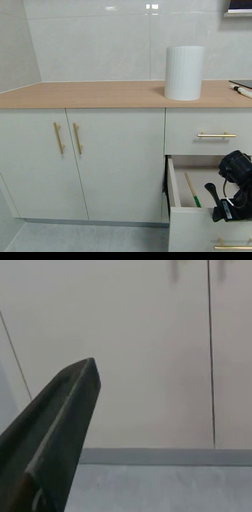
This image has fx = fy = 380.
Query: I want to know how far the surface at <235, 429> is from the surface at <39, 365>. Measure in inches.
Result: Around 17.9 in
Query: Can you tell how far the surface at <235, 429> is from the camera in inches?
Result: Around 33.7 in
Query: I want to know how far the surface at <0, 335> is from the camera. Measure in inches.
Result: Around 33.2 in
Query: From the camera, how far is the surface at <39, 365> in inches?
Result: Around 34.2 in
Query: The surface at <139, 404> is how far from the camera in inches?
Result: Around 34.4 in
